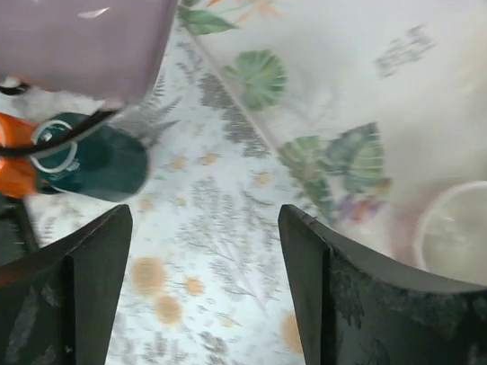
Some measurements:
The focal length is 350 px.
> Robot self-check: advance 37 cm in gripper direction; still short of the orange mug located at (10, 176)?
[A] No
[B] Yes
A
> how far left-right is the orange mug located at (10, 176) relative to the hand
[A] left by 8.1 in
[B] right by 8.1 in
A
